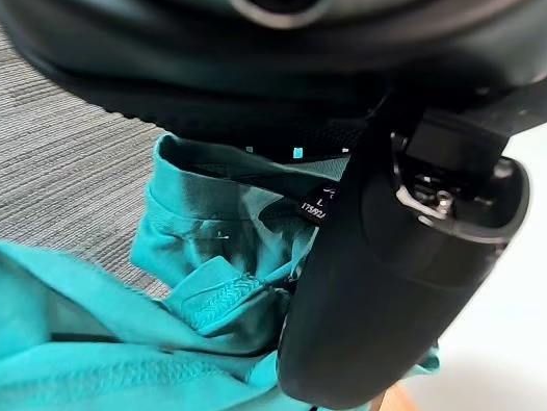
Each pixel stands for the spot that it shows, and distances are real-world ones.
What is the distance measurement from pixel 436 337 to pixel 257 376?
0.058m

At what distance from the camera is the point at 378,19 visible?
0.042 metres

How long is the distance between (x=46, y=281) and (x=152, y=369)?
1.49 inches

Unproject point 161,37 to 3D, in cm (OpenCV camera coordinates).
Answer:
(-1.6, -2.3, 4.6)

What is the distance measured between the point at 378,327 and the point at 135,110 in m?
0.062

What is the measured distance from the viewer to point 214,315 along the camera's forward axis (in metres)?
0.098

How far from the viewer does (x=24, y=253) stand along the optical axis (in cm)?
9.4

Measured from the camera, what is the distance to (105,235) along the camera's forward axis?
588mm

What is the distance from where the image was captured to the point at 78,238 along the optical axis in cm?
56.8

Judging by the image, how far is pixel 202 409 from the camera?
8.8 cm

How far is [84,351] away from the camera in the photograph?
90 millimetres

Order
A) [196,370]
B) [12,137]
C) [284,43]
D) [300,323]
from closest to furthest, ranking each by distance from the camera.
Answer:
[284,43]
[300,323]
[196,370]
[12,137]

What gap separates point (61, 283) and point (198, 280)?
0.036 meters

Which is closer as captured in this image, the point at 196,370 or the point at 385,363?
the point at 385,363

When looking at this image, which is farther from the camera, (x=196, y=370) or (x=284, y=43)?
(x=196, y=370)

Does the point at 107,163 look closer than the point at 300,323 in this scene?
No

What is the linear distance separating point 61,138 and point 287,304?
640 millimetres

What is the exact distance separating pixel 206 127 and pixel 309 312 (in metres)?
0.046

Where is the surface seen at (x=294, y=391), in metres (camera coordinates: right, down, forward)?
(0.005, 0.044, 0.075)

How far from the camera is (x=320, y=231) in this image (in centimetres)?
6.1

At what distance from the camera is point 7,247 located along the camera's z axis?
0.094 meters

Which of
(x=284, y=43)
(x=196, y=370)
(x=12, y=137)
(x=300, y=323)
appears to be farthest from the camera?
(x=12, y=137)

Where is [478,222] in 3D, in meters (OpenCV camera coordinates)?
(0.032, 0.003, 0.047)
